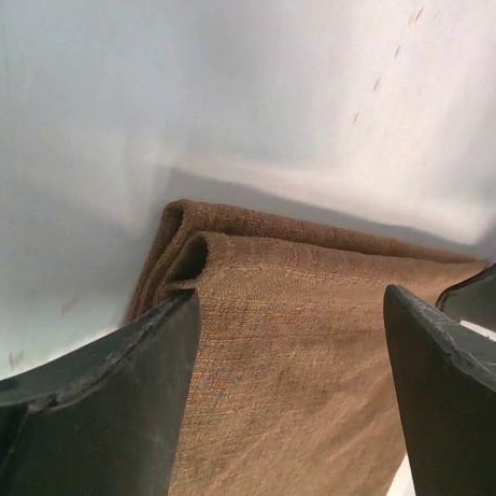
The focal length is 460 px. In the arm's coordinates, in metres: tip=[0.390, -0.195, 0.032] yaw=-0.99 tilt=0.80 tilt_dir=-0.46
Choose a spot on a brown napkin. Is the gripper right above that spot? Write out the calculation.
Brown napkin: at (292, 431)
Going straight down, the gripper lands at: (257, 276)
Gap right in the picture ≈ 0.020 m
Gap up in the picture ≈ -0.101 m
Picture right, in the arm's axes = (cos(yaw), sin(yaw)) = (cos(-0.99), sin(-0.99)) = (0.549, -0.836)
Picture up, in the arm's axes = (-sin(yaw), cos(yaw)) = (0.836, 0.549)
Move = gap right · picture right + gap up · picture up = 0.020 · (0.549, -0.836) + (-0.101) · (0.836, 0.549) = (-0.073, -0.072) m
Target = tip + move = (0.390, -0.195) + (-0.073, -0.072) = (0.317, -0.267) m
Distance to move = √((-0.073)² + (-0.072)²) = 0.103 m
Lined up (within 0.02 m)? 0.103 ≥ 0.02, so no
